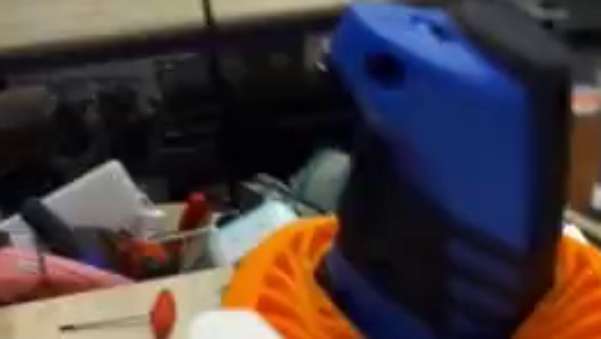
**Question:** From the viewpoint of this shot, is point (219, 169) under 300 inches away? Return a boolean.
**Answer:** true

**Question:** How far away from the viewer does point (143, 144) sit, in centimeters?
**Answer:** 307.9 centimeters

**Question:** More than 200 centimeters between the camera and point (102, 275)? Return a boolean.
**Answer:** false

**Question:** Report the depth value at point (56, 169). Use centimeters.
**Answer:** 306.7 centimeters

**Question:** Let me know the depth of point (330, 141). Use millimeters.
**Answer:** 2648 millimeters

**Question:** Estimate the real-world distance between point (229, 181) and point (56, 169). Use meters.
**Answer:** 0.688 meters

